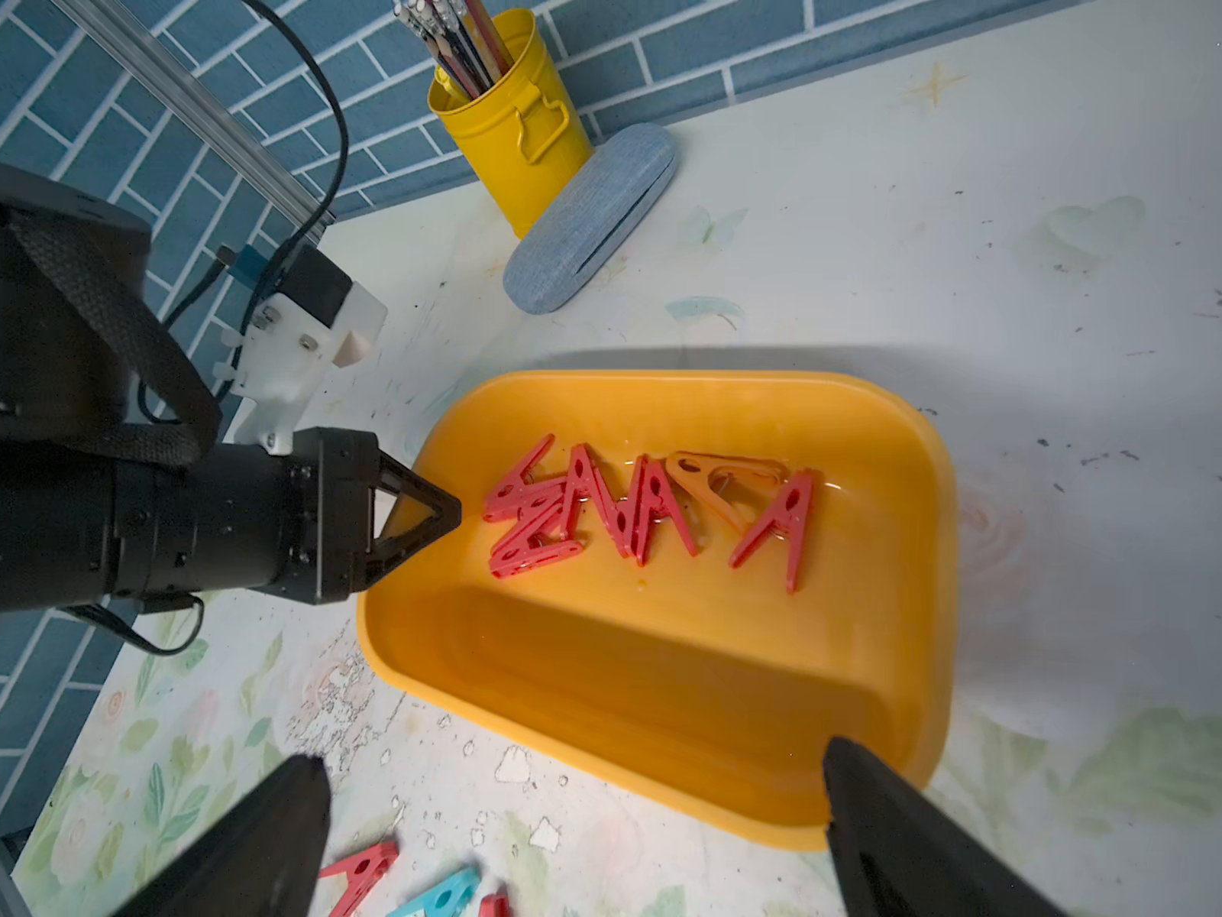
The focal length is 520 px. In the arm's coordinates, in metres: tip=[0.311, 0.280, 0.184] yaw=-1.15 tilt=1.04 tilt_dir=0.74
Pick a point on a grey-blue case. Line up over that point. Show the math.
Grey-blue case: at (607, 199)
Where the gripper would land: (746, 775)
Error right in the image ≈ -0.036 m
Error up in the image ≈ 0.341 m
Image right, in the arm's axes = (cos(yaw), sin(yaw)) = (cos(-1.15), sin(-1.15)) = (0.408, -0.913)
Image up, in the arm's axes = (-sin(yaw), cos(yaw)) = (0.913, 0.408)
Move = error right · image right + error up · image up = -0.036 · (0.408, -0.913) + 0.341 · (0.913, 0.408) = (0.297, 0.172) m
Target = tip + move = (0.311, 0.280) + (0.297, 0.172) = (0.608, 0.452) m
Length of the move = √(0.297² + 0.172²) = 0.343 m
Lined up before the move (within 0.02 m)? 0.343 ≥ 0.02, so no
